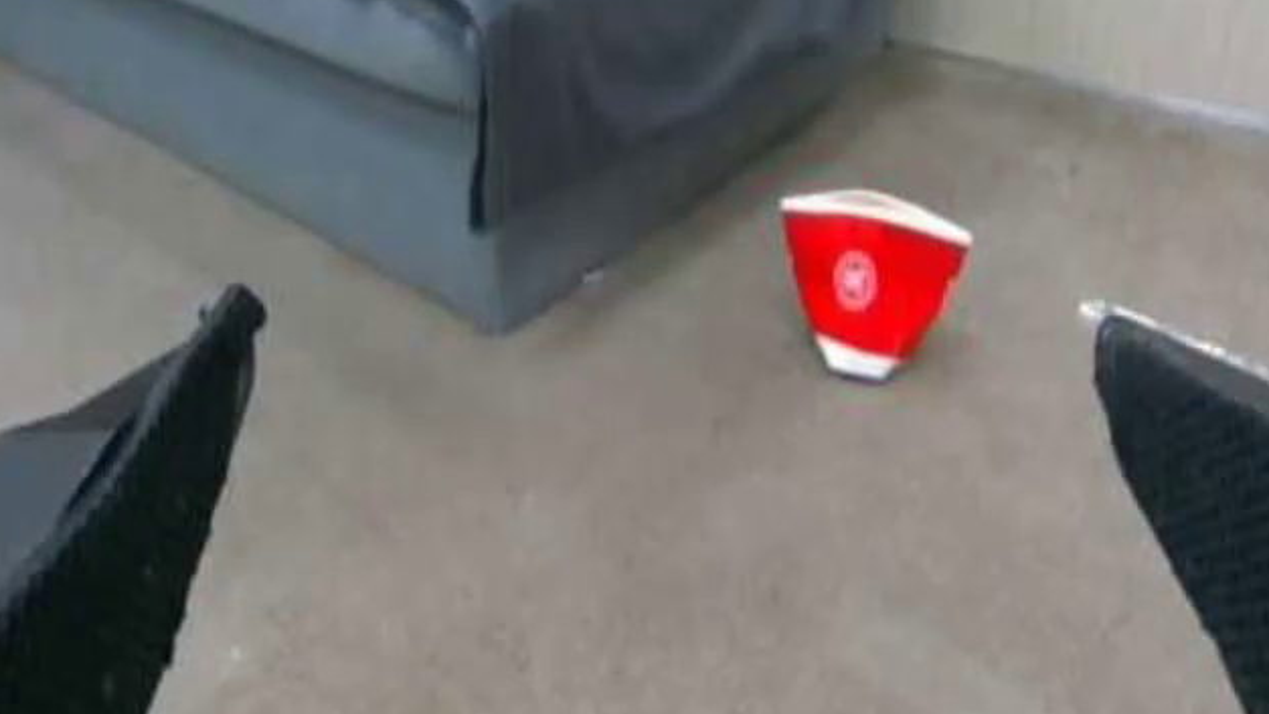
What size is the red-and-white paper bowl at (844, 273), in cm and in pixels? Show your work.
Real size ≈ 12.8 cm
Edge pixels: (788, 248), (937, 316)
Apparent size = √((937 - 788)² + (316 - 248)²) = 164 px
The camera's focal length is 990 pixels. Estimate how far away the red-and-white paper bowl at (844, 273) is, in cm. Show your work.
Depth = focal length × real size / apparent size = 990 × 12.8 / 164 = 77.3 cm
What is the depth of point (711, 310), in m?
0.92
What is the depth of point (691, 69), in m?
0.93
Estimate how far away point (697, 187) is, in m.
1.06
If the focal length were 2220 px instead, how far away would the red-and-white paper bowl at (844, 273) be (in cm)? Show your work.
Depth = focal length × real size / apparent size = 2220 × 12.8 / 164 = 173.3 cm
